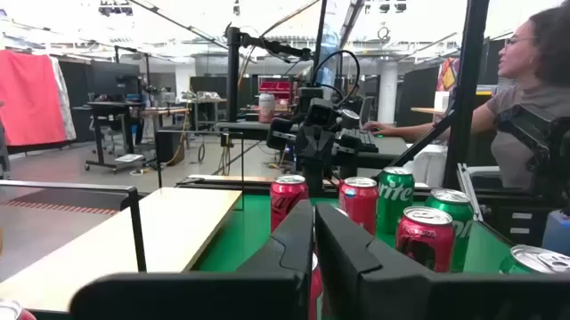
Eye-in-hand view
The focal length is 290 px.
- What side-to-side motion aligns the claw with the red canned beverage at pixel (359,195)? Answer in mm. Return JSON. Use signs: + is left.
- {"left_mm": -103}
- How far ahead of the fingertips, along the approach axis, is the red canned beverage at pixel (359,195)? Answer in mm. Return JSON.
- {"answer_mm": 317}
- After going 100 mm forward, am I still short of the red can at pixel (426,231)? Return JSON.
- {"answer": true}
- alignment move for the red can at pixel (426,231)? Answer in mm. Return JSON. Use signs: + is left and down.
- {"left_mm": -146, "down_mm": 128}
